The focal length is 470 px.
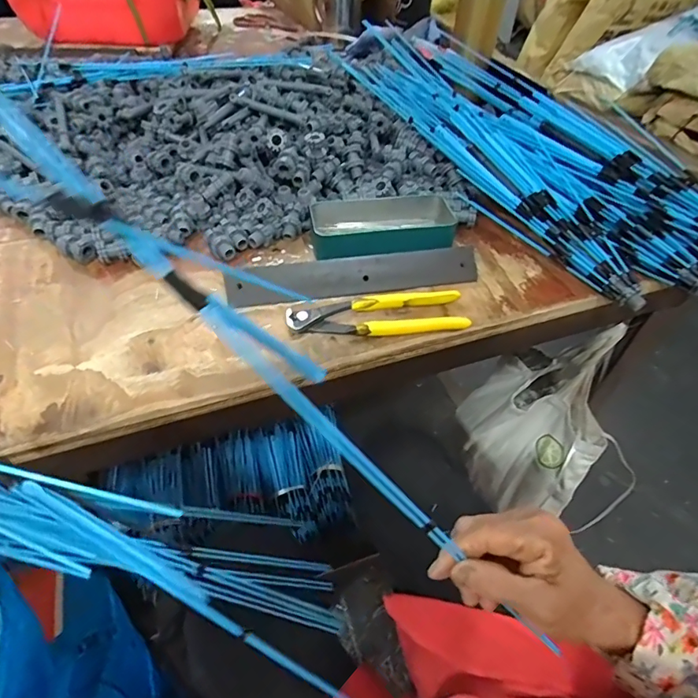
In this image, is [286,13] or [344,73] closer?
[344,73]

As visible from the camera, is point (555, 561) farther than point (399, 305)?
No

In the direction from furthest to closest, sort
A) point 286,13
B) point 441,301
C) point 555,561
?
point 286,13, point 441,301, point 555,561

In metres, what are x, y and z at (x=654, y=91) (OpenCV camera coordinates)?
(1.313, -1.106, 2.007)

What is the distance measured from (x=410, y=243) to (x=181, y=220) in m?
0.252

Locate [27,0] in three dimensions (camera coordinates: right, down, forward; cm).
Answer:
(-56.6, -61.3, 82.0)

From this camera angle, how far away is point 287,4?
3.652ft

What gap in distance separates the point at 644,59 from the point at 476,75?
5.680ft

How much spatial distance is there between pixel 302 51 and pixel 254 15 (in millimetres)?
602

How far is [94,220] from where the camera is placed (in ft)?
1.660

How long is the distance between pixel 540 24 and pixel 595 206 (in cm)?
233.6

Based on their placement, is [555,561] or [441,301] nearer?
[555,561]

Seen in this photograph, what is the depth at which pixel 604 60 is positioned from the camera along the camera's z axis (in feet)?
6.661

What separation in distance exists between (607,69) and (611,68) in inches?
1.05

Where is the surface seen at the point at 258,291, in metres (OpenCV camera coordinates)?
(-0.089, -0.056, 0.460)

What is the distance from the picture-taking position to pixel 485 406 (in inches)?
32.76

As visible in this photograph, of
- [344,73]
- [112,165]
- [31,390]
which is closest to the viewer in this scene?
[31,390]

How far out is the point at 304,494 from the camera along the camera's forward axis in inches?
41.82

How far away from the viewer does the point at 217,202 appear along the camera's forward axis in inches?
21.16

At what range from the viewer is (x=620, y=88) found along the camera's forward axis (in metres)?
2.072

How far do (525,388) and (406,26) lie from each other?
0.716m

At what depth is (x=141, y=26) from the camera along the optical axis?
86.8 centimetres

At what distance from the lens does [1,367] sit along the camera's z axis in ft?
1.287
